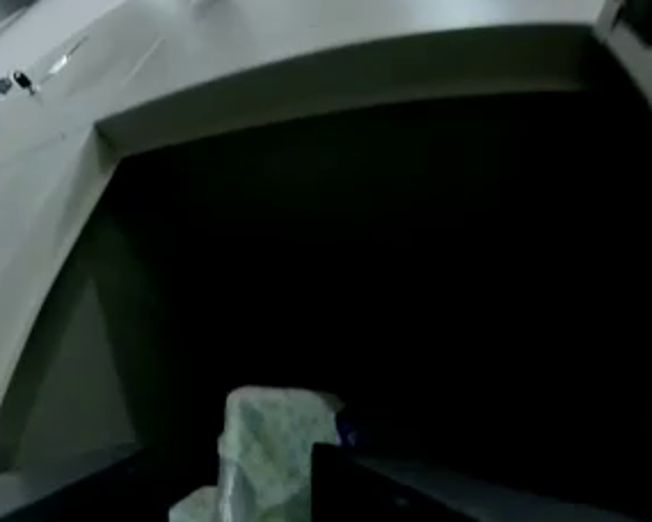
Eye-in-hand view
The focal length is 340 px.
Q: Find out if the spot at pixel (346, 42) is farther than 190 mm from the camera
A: No
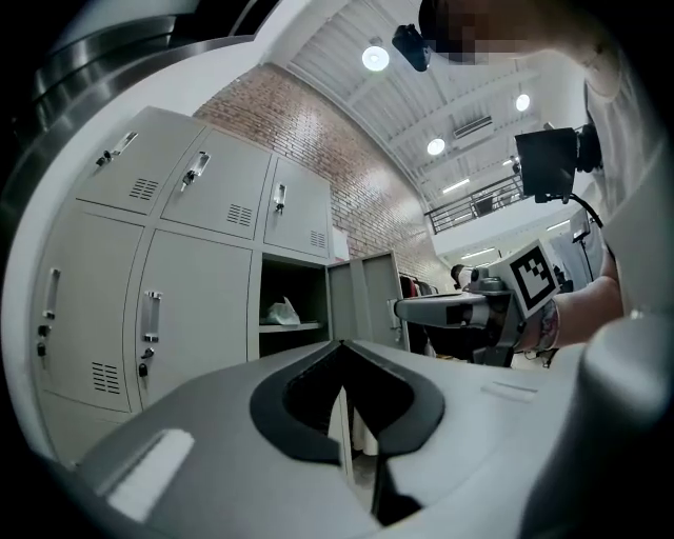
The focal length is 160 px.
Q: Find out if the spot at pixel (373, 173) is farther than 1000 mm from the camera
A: Yes
